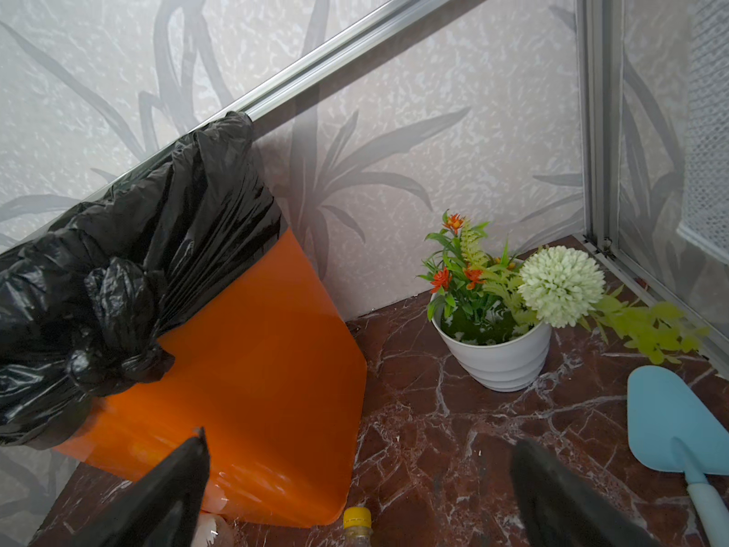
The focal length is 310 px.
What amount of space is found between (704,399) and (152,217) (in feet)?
1.641

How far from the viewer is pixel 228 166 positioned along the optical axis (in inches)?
9.97

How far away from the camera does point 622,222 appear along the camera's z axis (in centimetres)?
48.5

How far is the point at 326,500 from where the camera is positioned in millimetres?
348

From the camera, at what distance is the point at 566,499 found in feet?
0.228

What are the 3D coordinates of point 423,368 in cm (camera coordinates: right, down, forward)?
(8.8, 13.4, 46.5)

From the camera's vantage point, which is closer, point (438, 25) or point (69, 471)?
point (438, 25)

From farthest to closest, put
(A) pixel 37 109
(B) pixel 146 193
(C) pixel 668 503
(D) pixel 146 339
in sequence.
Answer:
(A) pixel 37 109
(C) pixel 668 503
(B) pixel 146 193
(D) pixel 146 339

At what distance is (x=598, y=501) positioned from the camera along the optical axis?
2.61 inches

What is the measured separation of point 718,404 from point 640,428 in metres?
0.073

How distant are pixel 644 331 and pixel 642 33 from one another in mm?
299

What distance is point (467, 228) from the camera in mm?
274

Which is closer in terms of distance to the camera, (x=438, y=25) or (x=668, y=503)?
(x=668, y=503)

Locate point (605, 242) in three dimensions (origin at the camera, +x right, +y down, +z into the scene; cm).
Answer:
(39.3, -4.8, 51.5)

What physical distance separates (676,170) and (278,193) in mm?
514

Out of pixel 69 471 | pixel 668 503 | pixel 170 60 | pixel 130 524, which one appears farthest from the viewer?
pixel 69 471

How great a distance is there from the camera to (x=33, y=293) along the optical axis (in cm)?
13.7

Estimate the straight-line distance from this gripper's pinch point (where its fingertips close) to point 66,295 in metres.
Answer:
0.156

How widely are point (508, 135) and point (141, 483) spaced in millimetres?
521

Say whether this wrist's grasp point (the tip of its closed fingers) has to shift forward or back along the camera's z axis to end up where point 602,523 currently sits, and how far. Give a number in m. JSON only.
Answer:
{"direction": "back", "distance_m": 0.033}

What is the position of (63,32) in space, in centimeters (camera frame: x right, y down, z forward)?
(-37.5, -28.1, 37.3)

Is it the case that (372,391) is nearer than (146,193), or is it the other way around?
(146,193)

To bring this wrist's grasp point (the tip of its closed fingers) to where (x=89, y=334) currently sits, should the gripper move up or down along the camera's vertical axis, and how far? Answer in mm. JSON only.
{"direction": "up", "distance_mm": 22}

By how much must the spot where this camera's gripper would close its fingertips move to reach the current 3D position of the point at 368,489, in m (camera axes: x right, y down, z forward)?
(0.008, 0.198, 0.284)

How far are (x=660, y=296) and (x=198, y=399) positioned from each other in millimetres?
574

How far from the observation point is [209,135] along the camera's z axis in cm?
25.4

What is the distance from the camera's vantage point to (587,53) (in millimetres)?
383
